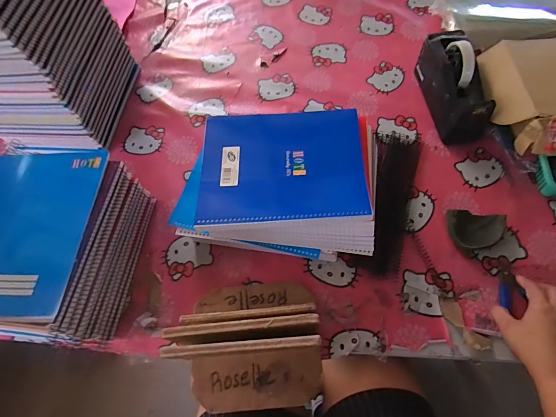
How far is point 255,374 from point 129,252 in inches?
11.08

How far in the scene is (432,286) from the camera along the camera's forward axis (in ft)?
1.69

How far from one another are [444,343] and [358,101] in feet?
1.59

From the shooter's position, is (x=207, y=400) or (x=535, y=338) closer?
(x=535, y=338)

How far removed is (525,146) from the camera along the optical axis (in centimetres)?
54.5

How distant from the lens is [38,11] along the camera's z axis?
1.731ft

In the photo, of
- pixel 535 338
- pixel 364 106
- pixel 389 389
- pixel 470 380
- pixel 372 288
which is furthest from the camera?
pixel 470 380

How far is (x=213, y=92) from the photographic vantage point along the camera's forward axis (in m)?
0.75

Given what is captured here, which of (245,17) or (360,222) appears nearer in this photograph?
(360,222)

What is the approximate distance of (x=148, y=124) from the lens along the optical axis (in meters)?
0.71

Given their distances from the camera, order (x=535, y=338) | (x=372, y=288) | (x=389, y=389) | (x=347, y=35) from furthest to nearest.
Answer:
(x=347, y=35)
(x=372, y=288)
(x=389, y=389)
(x=535, y=338)

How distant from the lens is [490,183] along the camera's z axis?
1.899 feet

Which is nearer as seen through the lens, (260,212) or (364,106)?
(260,212)

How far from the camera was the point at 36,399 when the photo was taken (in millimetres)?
1133

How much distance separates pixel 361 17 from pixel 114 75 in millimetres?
583

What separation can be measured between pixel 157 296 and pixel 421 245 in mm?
441

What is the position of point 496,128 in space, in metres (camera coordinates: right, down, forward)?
(0.414, -0.151, 0.605)

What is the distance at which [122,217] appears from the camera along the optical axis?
1.766 feet

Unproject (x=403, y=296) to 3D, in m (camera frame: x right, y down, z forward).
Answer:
(0.198, 0.139, 0.511)

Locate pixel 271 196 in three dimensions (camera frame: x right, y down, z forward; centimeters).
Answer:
(-0.8, -1.9, 49.4)

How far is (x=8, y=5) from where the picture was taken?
1.552 feet

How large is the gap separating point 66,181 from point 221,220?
258mm

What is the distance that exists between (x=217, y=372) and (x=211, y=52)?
2.263 ft
